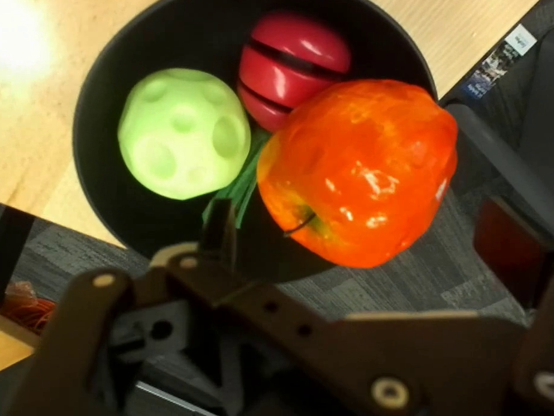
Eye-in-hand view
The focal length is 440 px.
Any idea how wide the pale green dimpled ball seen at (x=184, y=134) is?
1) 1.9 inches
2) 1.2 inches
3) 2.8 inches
3) 2.8 inches
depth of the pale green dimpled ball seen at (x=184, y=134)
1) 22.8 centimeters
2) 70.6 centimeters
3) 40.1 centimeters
1) 22.8 centimeters
